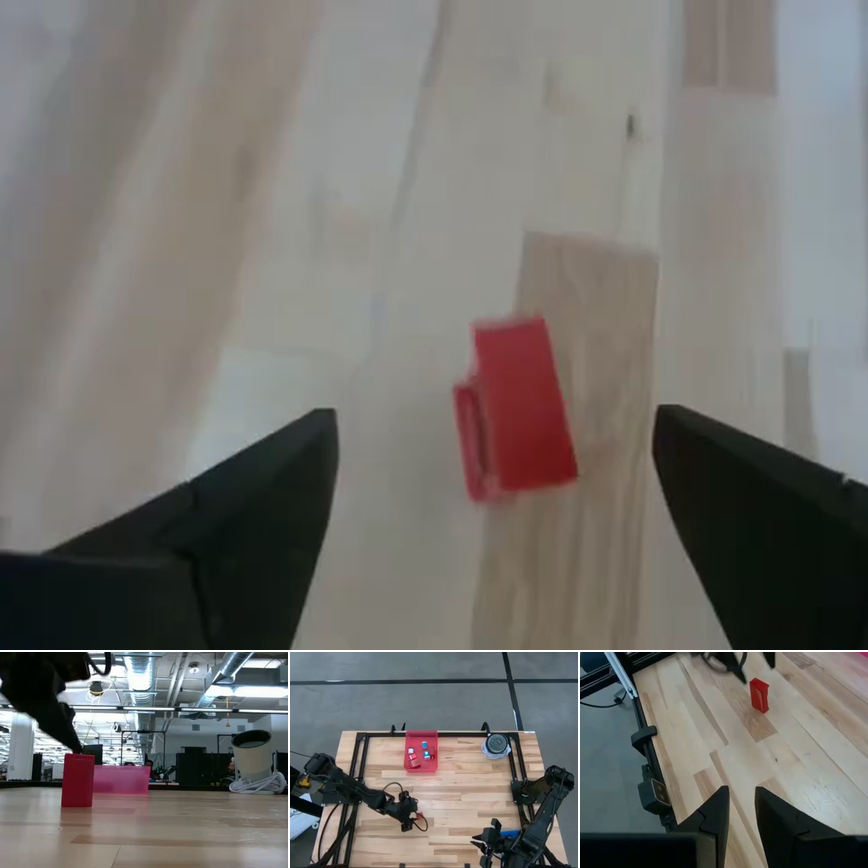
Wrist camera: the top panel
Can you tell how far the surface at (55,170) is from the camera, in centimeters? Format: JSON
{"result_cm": 20.5}
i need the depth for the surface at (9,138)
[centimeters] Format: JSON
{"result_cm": 20.8}
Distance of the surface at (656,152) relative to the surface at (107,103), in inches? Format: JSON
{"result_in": 8.0}
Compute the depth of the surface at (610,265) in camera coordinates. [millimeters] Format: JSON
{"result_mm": 204}
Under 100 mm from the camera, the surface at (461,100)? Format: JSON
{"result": false}
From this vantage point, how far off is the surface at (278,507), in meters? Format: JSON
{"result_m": 0.078}
